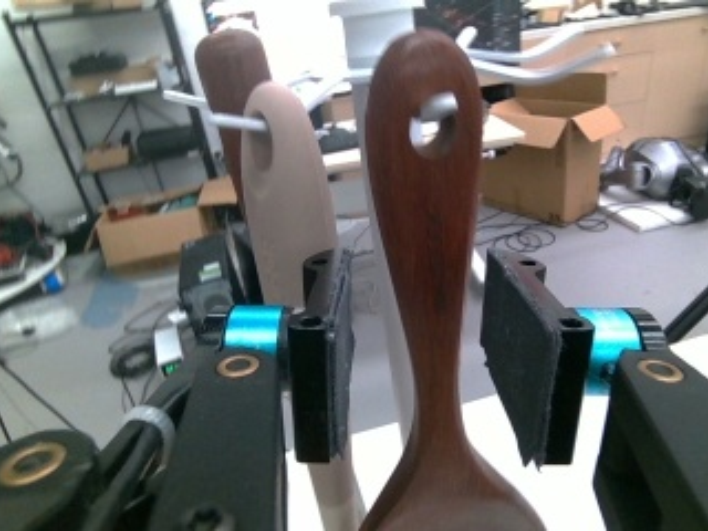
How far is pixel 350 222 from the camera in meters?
2.743

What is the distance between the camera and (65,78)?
2641mm

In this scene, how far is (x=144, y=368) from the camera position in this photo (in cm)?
179.6

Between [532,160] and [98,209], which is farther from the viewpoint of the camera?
[98,209]

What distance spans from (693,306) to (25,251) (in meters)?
2.872

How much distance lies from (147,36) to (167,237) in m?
1.159

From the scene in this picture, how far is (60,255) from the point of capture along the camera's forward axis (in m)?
2.532

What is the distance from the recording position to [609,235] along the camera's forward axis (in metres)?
2.169

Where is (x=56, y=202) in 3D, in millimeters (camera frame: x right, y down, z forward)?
(-1736, -369, 2856)

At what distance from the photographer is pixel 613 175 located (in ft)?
8.032

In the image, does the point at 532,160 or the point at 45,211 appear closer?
the point at 532,160

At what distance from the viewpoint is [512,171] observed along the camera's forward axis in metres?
2.417

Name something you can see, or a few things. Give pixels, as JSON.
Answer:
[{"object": "hanging dark wooden spoon", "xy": [430, 255]}]

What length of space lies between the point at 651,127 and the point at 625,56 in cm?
48.9

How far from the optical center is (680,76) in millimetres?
2752

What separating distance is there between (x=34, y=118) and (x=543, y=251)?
2751 mm

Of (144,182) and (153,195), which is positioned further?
(144,182)

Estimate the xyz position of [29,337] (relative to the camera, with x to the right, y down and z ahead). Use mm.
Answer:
(-1392, 310, 2105)
